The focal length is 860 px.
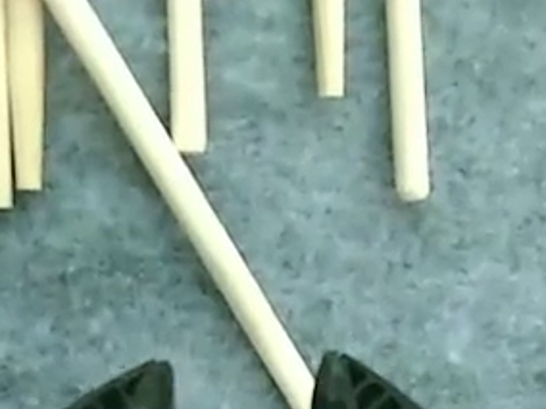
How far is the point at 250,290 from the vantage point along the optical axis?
151 mm

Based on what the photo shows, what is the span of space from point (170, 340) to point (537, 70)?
0.286ft

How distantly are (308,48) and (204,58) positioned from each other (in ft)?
0.065

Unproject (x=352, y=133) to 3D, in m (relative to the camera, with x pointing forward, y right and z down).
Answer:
(0.163, 0.015, -0.013)

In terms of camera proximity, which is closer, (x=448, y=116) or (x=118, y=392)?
(x=118, y=392)

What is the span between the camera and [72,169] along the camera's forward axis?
15.3 centimetres

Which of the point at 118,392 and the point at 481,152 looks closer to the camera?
the point at 118,392

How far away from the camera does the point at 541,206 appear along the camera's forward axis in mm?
168

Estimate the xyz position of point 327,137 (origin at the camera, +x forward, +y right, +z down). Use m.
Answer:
(0.162, 0.010, -0.013)

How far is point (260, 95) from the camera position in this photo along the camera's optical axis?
0.526 feet

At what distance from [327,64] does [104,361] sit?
6.7 centimetres

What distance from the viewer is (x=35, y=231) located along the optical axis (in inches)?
5.94

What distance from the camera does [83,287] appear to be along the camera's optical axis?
0.151 m

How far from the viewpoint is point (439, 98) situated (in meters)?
0.166

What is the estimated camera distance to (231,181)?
0.517 feet

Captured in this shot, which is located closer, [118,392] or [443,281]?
[118,392]

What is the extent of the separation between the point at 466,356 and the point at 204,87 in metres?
0.069

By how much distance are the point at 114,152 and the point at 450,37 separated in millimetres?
68

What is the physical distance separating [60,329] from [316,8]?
2.94 inches

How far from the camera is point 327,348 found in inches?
6.20

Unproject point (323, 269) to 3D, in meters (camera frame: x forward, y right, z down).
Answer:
(0.159, 0.009, 0.012)
